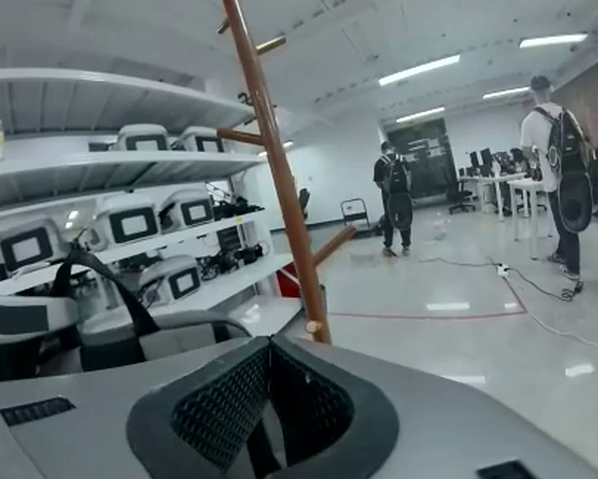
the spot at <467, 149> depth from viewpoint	13.5 ft
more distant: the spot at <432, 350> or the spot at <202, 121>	the spot at <202, 121>
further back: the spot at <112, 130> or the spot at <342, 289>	the spot at <342, 289>
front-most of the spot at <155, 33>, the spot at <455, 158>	the spot at <155, 33>
